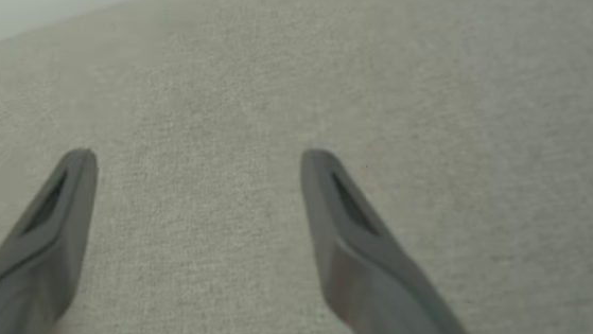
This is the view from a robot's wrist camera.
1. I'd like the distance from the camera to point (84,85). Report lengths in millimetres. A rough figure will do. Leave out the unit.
366
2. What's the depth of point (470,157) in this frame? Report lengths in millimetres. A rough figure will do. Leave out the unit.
257
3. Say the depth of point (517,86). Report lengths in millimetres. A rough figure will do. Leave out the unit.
281
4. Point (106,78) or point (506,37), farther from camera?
point (106,78)
